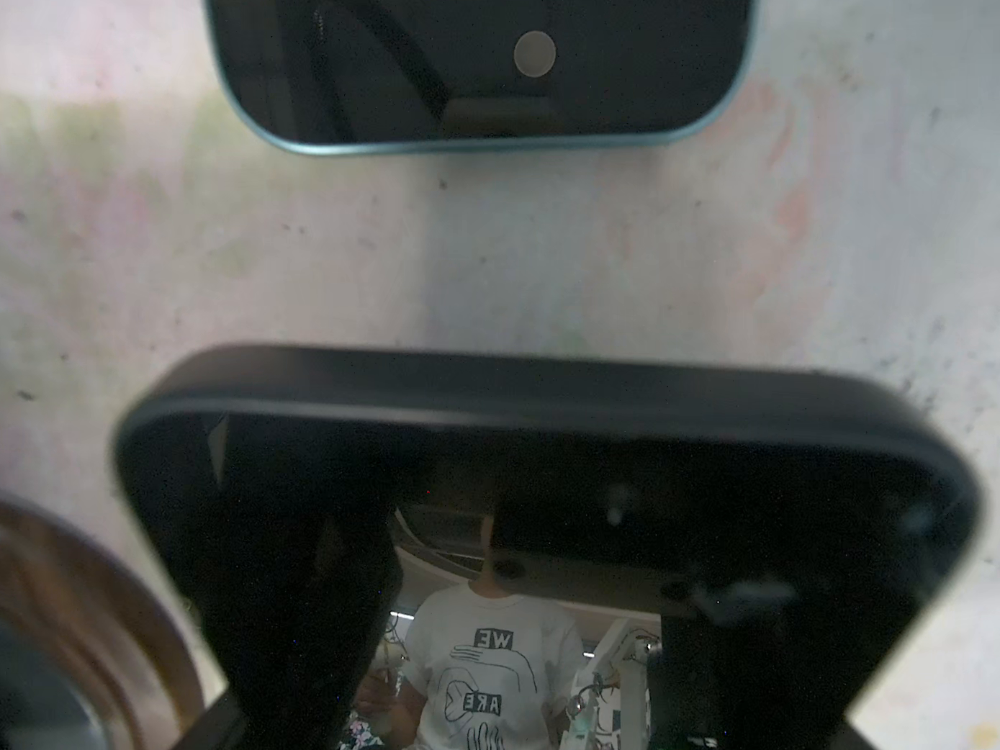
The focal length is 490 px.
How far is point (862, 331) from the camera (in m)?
0.083
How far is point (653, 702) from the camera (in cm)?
8.2
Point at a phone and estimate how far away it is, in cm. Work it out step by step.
Pixel: (415, 19)
Edges: (209, 22), (752, 22)
Span in the image = 752 − 209 = 543 px
Actual span ≈ 7.0 cm
Distance from the camera = focal length × actual span / span in the image = 490 × 7.0 / 543 = 6.3 cm
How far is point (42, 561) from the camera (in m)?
0.087
